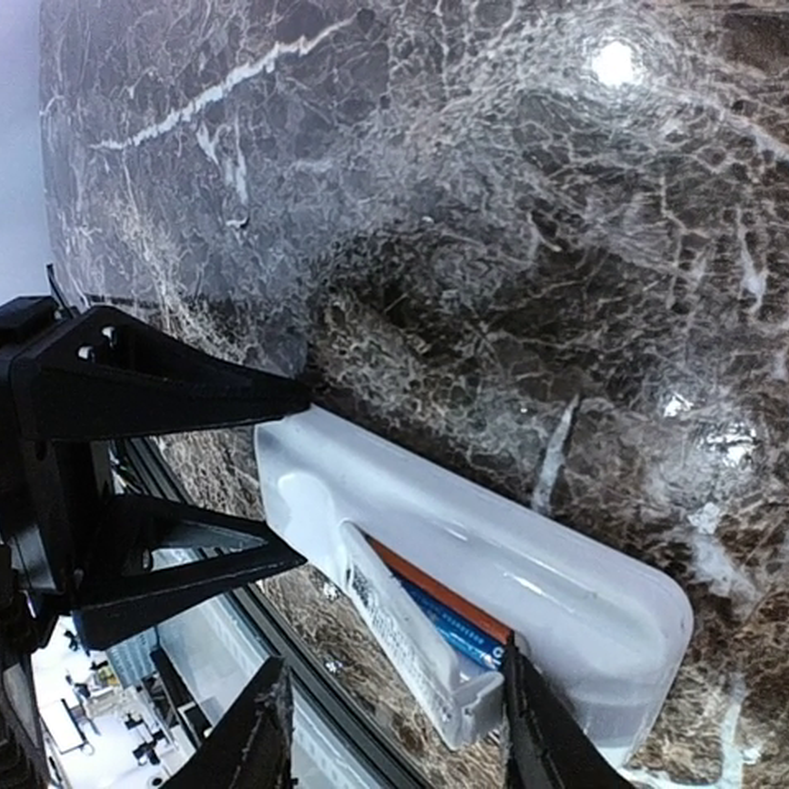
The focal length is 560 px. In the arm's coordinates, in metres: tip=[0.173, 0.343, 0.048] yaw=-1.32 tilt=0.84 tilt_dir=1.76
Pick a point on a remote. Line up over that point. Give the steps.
Remote: at (541, 576)
Spot straight below the gripper: (426, 659)
Offset right in the image ≈ 0.012 m
Offset up in the image ≈ 0.018 m
Image right, in the arm's axes = (cos(yaw), sin(yaw)) = (cos(-1.32), sin(-1.32)) = (0.248, -0.969)
Image up, in the arm's axes = (-sin(yaw), cos(yaw)) = (0.969, 0.248)
Move = offset right × image right + offset up × image up = 0.012 × (0.248, -0.969) + 0.018 × (0.969, 0.248) = (0.020, -0.007) m
New position = tip + move = (0.173, 0.343) + (0.020, -0.007) = (0.193, 0.336) m
Distance to move = √(0.020² + (-0.007)²) = 0.021 m
Lined up to begin with (within 0.02 m)? 0.021 ≥ 0.02, so no
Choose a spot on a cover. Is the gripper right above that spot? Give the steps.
Cover: at (410, 633)
Spot straight below the gripper: (426, 659)
Offset right in the image ≈ -0.006 m
Offset up in the image ≈ 0.001 m
Image right, in the arm's axes = (cos(yaw), sin(yaw)) = (cos(-1.32), sin(-1.32)) = (0.248, -0.969)
Image up, in the arm's axes = (-sin(yaw), cos(yaw)) = (0.969, 0.248)
Move = offset right × image right + offset up × image up = -0.006 × (0.248, -0.969) + 0.001 × (0.969, 0.248) = (-0.001, 0.006) m
New position = tip + move = (0.173, 0.343) + (-0.001, 0.006) = (0.172, 0.349) m
Distance to move = √((-0.001)² + 0.006²) = 0.006 m
Lined up (within 0.02 m)? 0.006 < 0.02, so yes
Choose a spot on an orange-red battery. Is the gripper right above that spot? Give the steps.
Orange-red battery: at (446, 597)
Spot straight below the gripper: (426, 659)
Offset right in the image ≈ -0.005 m (measured in the arm's xy plane; from this camera angle, the point appears right of the landing spot)
Offset up in the image ≈ 0.006 m
Image right, in the arm's axes = (cos(yaw), sin(yaw)) = (cos(-1.32), sin(-1.32)) = (0.248, -0.969)
Image up, in the arm's axes = (-sin(yaw), cos(yaw)) = (0.969, 0.248)
Move = offset right × image right + offset up × image up = -0.005 × (0.248, -0.969) + 0.006 × (0.969, 0.248) = (0.005, 0.006) m
New position = tip + move = (0.173, 0.343) + (0.005, 0.006) = (0.178, 0.349) m
Distance to move = √(0.005² + 0.006²) = 0.008 m
Lined up (within 0.02 m)? 0.008 < 0.02, so yes
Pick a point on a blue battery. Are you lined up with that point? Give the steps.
Blue battery: at (467, 633)
Spot straight below the gripper: (426, 659)
Offset right in the image ≈ 0.003 m
Offset up in the image ≈ 0.003 m
Image right, in the arm's axes = (cos(yaw), sin(yaw)) = (cos(-1.32), sin(-1.32)) = (0.248, -0.969)
Image up, in the arm's axes = (-sin(yaw), cos(yaw)) = (0.969, 0.248)
Move = offset right × image right + offset up × image up = 0.003 × (0.248, -0.969) + 0.003 × (0.969, 0.248) = (0.004, -0.002) m
New position = tip + move = (0.173, 0.343) + (0.004, -0.002) = (0.177, 0.341) m
Distance to move = √(0.004² + (-0.002)²) = 0.004 m
Lined up (within 0.02 m)? 0.004 < 0.02, so yes
